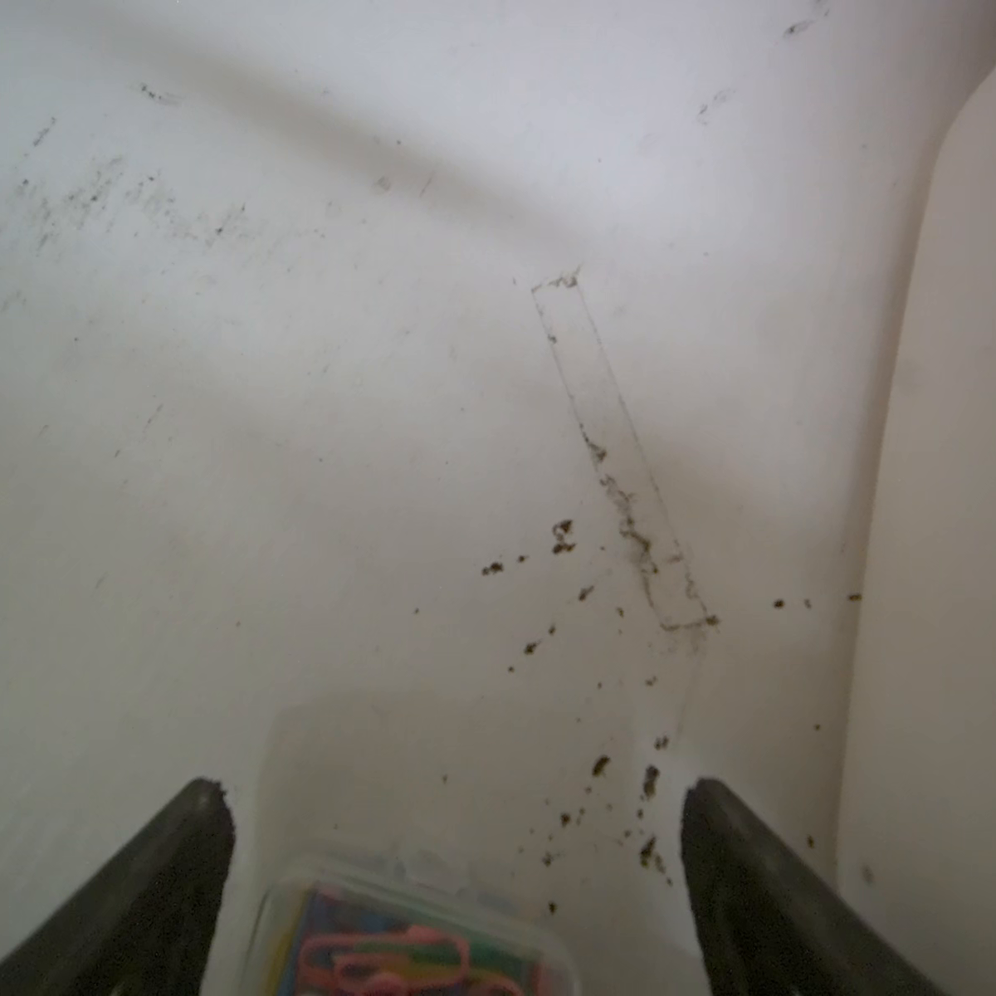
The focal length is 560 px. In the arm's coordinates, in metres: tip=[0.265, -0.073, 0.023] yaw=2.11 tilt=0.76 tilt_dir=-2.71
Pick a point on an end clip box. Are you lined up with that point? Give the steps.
End clip box: pixel (415, 939)
Where the gripper would land if lowered vertically: (451, 791)
Error right in the image ~ -0.007 m
Error up in the image ~ -0.023 m
Image right, in the arm's axes = (cos(yaw), sin(yaw)) = (cos(2.11), sin(2.11)) = (-0.513, 0.858)
Image up, in the arm's axes = (-sin(yaw), cos(yaw)) = (-0.858, -0.513)
Move = error right * image right + error up * image up = -0.007 * (-0.513, 0.858) + (-0.023) * (-0.858, -0.513) = (0.023, 0.006) m
Goal = tip + move = (0.265, -0.073) + (0.023, 0.006) = (0.288, -0.067) m
Length of the move = sqrt(0.023**2 + 0.006**2) = 0.024 m
Lined up (within 0.02 m)? 0.024 >= 0.02, so no
